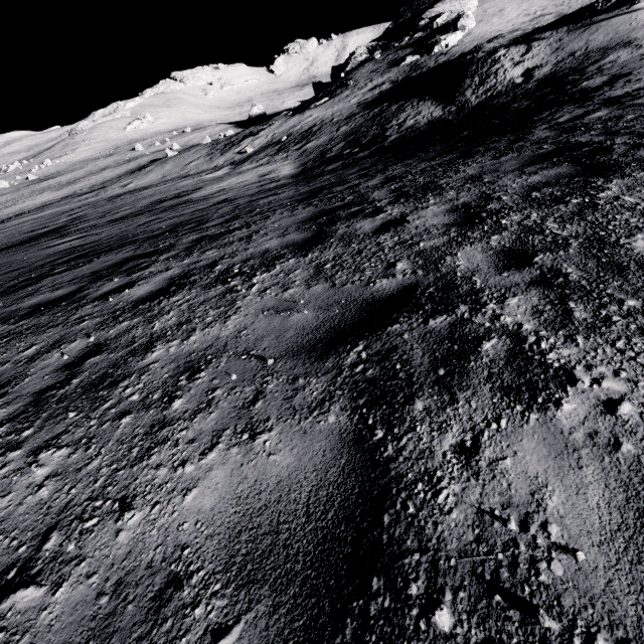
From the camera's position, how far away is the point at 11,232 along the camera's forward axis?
75.6ft

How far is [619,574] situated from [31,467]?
2.87m

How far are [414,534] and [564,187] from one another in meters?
4.83

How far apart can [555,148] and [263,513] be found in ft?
26.1

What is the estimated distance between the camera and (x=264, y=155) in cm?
2908

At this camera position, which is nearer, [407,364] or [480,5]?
[407,364]

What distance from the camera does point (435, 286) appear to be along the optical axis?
2.76m

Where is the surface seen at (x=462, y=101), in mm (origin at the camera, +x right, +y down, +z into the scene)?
(8337, -13119, 19125)

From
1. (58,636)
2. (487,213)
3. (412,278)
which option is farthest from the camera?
(487,213)

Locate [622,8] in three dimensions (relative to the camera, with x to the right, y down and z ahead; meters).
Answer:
(18.01, -18.80, 19.31)

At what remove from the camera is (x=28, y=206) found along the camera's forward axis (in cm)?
4253

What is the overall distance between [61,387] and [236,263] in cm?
259

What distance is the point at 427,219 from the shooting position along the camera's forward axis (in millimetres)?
4375

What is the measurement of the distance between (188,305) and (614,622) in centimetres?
377

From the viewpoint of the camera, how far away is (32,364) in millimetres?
3215

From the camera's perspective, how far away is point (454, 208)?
178 inches

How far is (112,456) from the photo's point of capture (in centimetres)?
190

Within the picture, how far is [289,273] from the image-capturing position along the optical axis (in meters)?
3.84

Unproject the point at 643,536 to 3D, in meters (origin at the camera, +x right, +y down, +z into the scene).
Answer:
(1.07, 0.71, 1.07)

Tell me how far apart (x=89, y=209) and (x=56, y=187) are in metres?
40.2

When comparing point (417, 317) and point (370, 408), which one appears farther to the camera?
point (417, 317)

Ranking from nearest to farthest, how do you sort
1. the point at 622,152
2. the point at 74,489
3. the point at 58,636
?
the point at 58,636 → the point at 74,489 → the point at 622,152

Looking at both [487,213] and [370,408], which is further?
[487,213]
